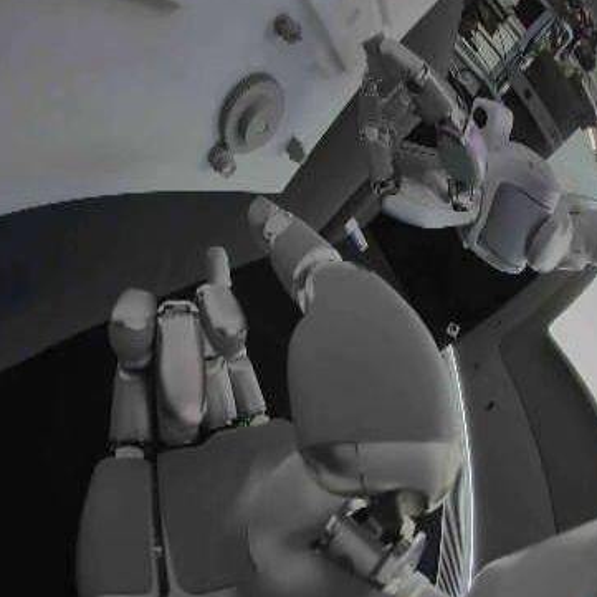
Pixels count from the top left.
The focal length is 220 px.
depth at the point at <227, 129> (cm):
14.5
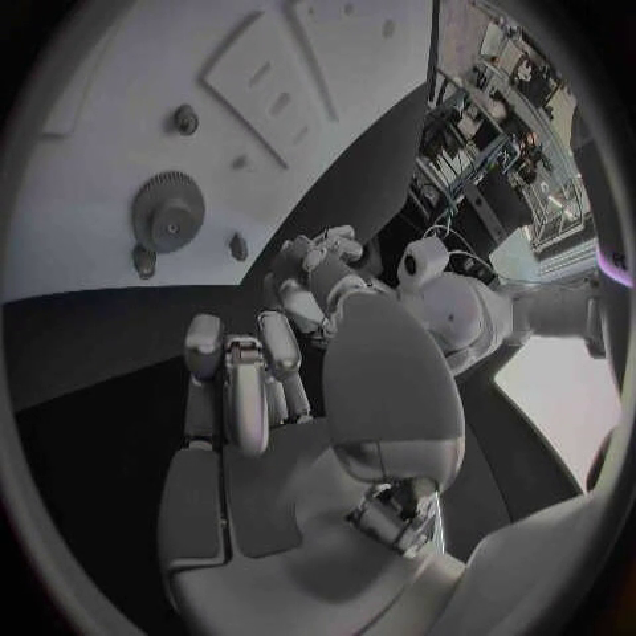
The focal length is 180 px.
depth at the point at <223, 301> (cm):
28.8
